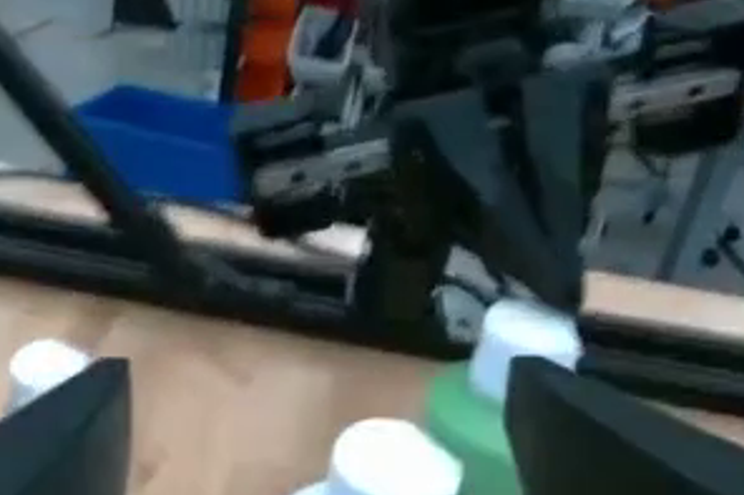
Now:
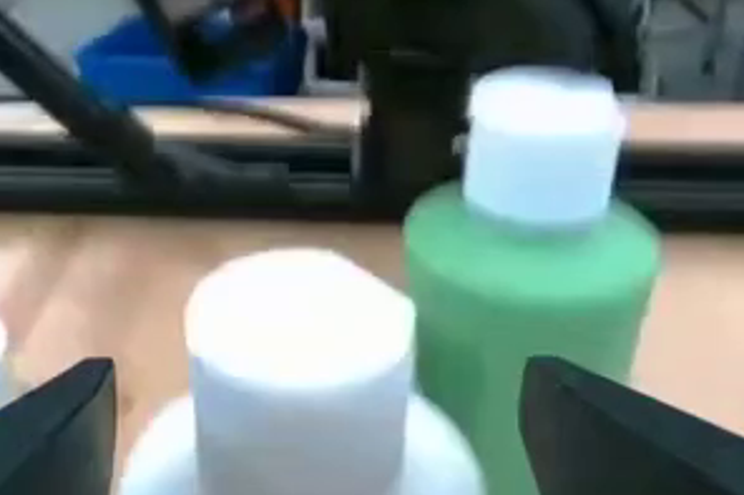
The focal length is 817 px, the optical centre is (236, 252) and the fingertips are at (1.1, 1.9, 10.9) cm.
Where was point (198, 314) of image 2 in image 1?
[339, 450]
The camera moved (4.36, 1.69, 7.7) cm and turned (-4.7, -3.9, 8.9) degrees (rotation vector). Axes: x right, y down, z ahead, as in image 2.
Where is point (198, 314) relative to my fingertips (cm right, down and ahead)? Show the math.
In image 1: (339, 450)
Lens distortion: small
Without the rotation = (339, 450) rotated by (4.7, 3.9, -8.9) degrees = (418, 360)
Parallax in x = 418 - 198 = 220 px
Pixels from centre = 418 - 236 = 182 px
Depth = (focal length * move right - pixels from centre * move ahead) / parallax = (817 * 4.36 - 182 * 7.7) / 220 = (3562.12 - 1401.4) / 220 = 2160.72 / 220 = 9.8 cm
Right of the camera = (x - centre x) * depth / focal length = (198 - 236) * 9.8 / 817 = -0.5 cm
Down from the camera = (y - centre y) * depth / focal length = (314 - 252) * 9.8 / 817 = 0.7 cm
Offset = (right, down, depth) - fingertips = (-0.5, 0.7, 9.8) - (1.1, 1.9, 10.9) = (-1.6, -1.2, -1.1) cm
Would closing now pinch that exact spot? maybe
